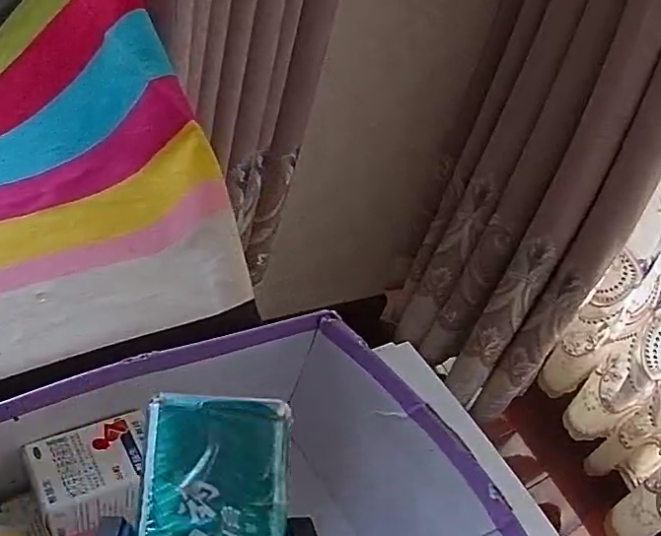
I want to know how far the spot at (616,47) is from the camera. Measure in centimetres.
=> About 66.6 cm
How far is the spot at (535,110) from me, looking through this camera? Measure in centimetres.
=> About 81.6 cm
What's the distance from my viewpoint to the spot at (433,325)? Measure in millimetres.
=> About 1086 mm
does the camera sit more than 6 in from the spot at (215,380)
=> Yes
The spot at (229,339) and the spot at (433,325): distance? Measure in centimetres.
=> About 81.7 cm
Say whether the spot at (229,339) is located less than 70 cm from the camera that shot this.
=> Yes
